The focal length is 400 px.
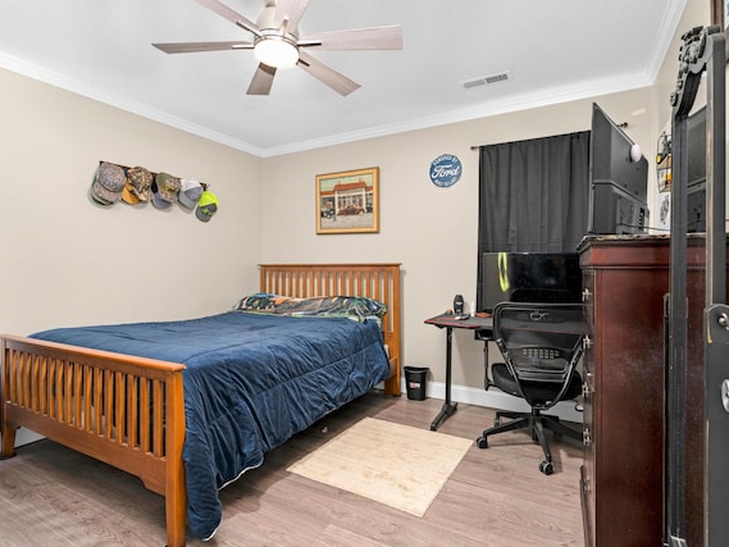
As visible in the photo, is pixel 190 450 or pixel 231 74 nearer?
pixel 190 450

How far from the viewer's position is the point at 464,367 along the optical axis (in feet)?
11.5

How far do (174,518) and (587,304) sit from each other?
1835 mm

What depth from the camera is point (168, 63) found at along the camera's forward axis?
2.72m

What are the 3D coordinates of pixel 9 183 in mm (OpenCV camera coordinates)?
(-2319, -585, 2631)

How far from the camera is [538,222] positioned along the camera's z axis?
10.5 ft

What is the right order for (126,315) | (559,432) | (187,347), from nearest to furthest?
1. (187,347)
2. (559,432)
3. (126,315)

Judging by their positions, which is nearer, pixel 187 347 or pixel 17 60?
pixel 187 347

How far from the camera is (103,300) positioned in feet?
10.3

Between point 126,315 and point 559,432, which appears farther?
point 126,315

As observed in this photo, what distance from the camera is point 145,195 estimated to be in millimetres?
3382

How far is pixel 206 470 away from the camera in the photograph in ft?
5.52

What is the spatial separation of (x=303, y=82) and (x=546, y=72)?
1.73 metres

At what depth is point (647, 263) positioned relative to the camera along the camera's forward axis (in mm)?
1101

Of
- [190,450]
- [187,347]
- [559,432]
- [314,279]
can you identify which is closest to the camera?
[190,450]

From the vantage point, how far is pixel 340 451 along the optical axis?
2.59 meters

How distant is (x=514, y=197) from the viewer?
3282mm

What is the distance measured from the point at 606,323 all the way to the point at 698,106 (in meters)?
1.25

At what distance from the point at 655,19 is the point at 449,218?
1.85 metres

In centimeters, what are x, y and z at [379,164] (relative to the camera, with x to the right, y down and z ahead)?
(15, -107, 396)

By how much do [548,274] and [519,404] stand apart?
1.11 metres

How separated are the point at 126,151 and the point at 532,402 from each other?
358cm

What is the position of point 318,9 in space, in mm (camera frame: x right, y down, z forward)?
(-244, -1395, 2133)
